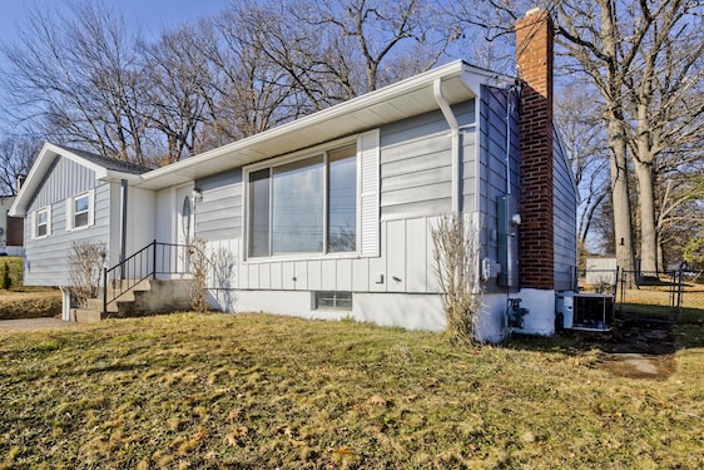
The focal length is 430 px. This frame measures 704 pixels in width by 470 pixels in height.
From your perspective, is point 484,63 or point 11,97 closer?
point 484,63

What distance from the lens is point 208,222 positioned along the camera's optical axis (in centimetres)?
861

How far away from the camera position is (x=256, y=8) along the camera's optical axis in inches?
674

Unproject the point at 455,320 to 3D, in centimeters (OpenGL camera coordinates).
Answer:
(120, -100, -504)

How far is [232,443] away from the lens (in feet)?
8.23

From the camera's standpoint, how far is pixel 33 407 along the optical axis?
2910 millimetres

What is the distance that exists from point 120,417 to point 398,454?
1828mm

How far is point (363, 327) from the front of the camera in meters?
5.84

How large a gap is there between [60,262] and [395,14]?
14.1 metres

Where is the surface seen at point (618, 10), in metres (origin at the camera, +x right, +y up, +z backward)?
(7.95, 6.71, -13.14)

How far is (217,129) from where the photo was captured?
62.4 ft

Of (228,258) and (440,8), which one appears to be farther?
(440,8)

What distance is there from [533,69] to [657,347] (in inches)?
169

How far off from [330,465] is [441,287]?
332 centimetres

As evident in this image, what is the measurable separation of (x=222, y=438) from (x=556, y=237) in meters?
6.98

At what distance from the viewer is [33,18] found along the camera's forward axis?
726 inches

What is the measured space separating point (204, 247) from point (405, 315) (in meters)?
4.64

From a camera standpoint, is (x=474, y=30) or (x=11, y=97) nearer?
(x=474, y=30)

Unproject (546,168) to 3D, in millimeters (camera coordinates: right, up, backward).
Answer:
(2925, 998, -6554)

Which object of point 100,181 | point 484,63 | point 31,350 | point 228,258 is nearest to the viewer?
point 31,350

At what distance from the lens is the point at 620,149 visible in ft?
56.3

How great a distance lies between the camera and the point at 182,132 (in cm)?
2125

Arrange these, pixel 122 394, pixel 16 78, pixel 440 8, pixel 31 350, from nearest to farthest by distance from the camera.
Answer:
pixel 122 394 → pixel 31 350 → pixel 440 8 → pixel 16 78
